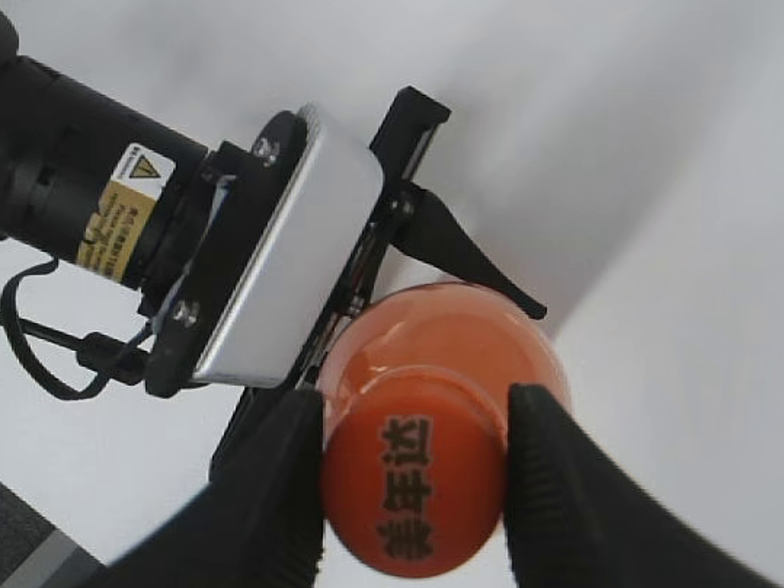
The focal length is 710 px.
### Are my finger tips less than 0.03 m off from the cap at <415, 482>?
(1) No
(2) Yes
2

